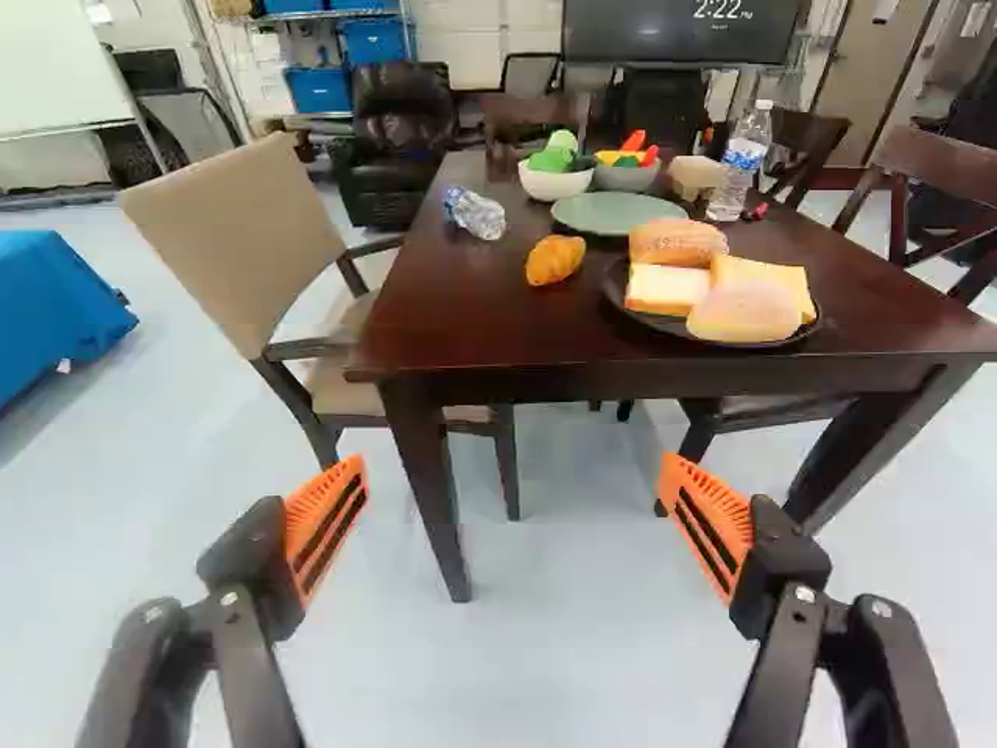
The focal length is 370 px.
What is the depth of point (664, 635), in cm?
80.6
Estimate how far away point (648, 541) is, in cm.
95.9
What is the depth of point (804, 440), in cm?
121.7
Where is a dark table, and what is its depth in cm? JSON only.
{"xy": [469, 331], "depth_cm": 42.2}
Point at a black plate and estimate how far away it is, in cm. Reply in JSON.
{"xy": [670, 326], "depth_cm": 40.7}
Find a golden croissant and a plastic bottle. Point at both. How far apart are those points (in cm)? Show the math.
Golden croissant: at (556, 259), depth ≈ 49.9 cm
Plastic bottle: at (475, 212), depth ≈ 60.8 cm
Gap in the image plane ≈ 16.6 cm
Depth gap = 60.8 − 49.9 = 10.9 cm
Straight-line distance = √(gap in the image plane² + depth gap²) = √(16.6² + 10.9²) = 19.9 cm
